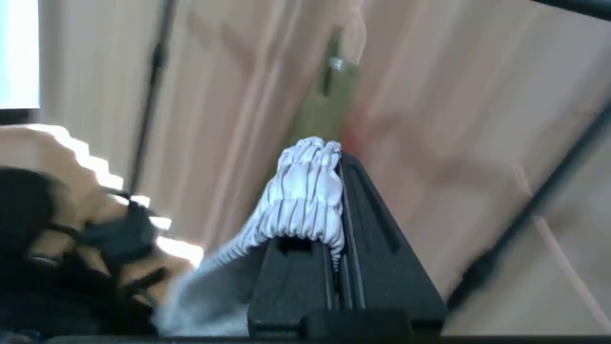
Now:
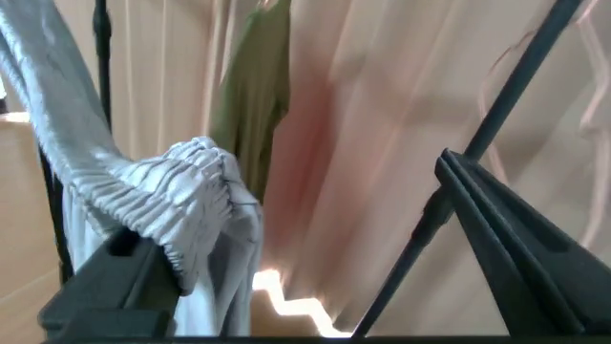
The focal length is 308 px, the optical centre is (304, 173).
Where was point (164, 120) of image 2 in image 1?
[191, 152]
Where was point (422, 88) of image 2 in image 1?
[452, 151]
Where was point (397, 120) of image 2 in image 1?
[424, 179]
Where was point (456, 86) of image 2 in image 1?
[486, 153]
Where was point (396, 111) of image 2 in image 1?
[424, 170]
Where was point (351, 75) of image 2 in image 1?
[384, 132]
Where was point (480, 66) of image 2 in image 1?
[511, 137]
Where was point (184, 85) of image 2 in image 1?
[218, 121]
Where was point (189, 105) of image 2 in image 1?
[219, 140]
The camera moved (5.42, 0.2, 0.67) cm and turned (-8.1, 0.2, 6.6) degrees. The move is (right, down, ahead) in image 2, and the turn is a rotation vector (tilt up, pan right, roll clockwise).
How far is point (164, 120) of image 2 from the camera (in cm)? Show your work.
In image 1: (191, 152)
Lens distortion: small
With the camera's turn undone = (191, 152) rotated by (8.1, -0.2, -6.6) degrees = (184, 121)
Shift in x = 184 − 164 = 20 px
Pixels from centre = 184 − 304 = -120 px
Depth = (focal length × move right − pixels from centre × move ahead) / shift = (308 × 5.42 − (-120) × 0.67) / 20 = (1669.36 − (-80.4)) / 20 = 1749.76 / 20 = 87.5 cm
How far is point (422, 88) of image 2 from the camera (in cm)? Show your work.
In image 1: (452, 151)
Lens distortion: small
With the camera's turn undone = (452, 151) rotated by (8.1, -0.2, -6.6) degrees = (448, 89)
Shift in x = 448 − 422 = 26 px
Pixels from centre = 448 − 304 = 144 px
Depth = (focal length × move right − pixels from centre × move ahead) / shift = (308 × 5.42 − 144 × 0.67) / 26 = (1669.36 − 96.48) / 26 = 1572.88 / 26 = 60.5 cm
